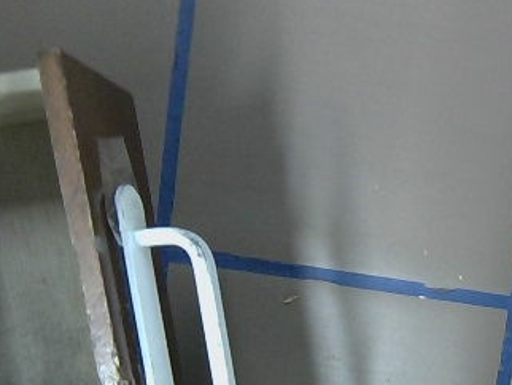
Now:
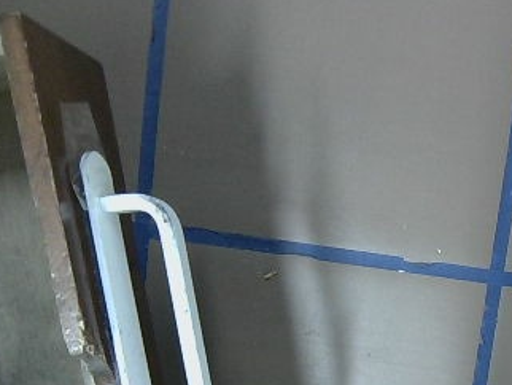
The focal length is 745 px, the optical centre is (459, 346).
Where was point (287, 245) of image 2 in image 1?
[308, 271]
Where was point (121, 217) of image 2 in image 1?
[153, 250]
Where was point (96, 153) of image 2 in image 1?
[129, 187]
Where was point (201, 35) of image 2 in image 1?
[224, 60]
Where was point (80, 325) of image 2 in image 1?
[114, 361]
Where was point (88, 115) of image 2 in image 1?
[123, 150]
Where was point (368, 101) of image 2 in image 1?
[390, 127]
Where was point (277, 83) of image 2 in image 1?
[300, 108]
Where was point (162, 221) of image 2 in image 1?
[196, 256]
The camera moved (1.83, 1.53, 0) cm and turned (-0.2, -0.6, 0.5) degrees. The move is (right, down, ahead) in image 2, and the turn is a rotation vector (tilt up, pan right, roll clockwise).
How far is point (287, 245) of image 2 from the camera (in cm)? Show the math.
In image 1: (308, 271)
Lens distortion: small
Corrected for the turn = (308, 271) rotated by (0.2, 0.6, -0.5) degrees = (315, 270)
Disparity in x = 315 − 287 = 28 px
Pixels from centre = 315 − 459 = -144 px
Depth = (focal length × move right − pixels from centre × move ahead) / disparity = (745 × 1.83 − (-144) × 0) / 28 = (1363.35 − 0) / 28 = 1363.35 / 28 = 48.7 cm
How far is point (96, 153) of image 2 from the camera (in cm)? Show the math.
In image 1: (129, 187)
Lens distortion: small
Corrected for the turn = (129, 187) rotated by (0.2, 0.6, -0.5) degrees = (137, 188)
Disparity in x = 137 − 96 = 41 px
Pixels from centre = 137 − 459 = -322 px
Depth = (focal length × move right − pixels from centre × move ahead) / disparity = (745 × 1.83 − (-322) × 0) / 41 = (1363.35 − 0) / 41 = 1363.35 / 41 = 33.3 cm
